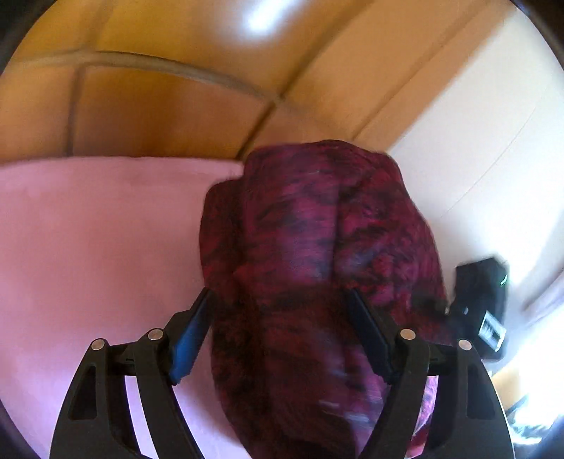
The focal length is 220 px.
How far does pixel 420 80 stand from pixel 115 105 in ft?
2.938

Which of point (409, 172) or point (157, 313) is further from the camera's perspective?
point (409, 172)

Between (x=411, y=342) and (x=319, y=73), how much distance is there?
516mm

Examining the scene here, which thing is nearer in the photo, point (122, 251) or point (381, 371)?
point (381, 371)

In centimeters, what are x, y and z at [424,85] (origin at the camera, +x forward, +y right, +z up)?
(54.2, 55.6, 58.0)

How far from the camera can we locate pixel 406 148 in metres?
0.806

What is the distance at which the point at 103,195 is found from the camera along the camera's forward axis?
213 mm

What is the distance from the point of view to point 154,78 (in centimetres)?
23.0

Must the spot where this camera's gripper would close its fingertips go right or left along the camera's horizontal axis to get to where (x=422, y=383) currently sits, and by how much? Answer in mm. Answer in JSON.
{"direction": "right", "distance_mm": 45}

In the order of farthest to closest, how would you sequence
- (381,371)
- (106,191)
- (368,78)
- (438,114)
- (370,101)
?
(438,114)
(370,101)
(368,78)
(106,191)
(381,371)

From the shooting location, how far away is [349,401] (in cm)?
7.9

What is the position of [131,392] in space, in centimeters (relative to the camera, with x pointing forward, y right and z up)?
(11.8, -13.0, -13.6)

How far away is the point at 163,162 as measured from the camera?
322mm

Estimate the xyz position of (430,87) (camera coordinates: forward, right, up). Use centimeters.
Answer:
(56.0, 60.2, 59.7)

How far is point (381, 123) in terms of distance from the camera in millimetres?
675

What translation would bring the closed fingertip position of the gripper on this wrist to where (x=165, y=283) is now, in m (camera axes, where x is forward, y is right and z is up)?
(0.079, -0.125, -0.016)

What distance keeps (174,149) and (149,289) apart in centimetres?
31.1

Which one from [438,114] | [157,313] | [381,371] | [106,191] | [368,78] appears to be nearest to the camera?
[381,371]

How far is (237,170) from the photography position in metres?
0.447

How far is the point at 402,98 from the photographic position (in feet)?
1.901

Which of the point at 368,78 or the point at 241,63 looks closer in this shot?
the point at 241,63

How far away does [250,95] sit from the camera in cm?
36.9

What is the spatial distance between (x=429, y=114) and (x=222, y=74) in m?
0.877

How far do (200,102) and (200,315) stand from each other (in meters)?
0.380

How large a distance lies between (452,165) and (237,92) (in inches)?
34.11

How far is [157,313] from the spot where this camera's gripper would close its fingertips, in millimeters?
141

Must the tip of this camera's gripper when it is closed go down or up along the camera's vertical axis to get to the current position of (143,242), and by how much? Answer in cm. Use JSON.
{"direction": "up", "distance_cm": 2.8}
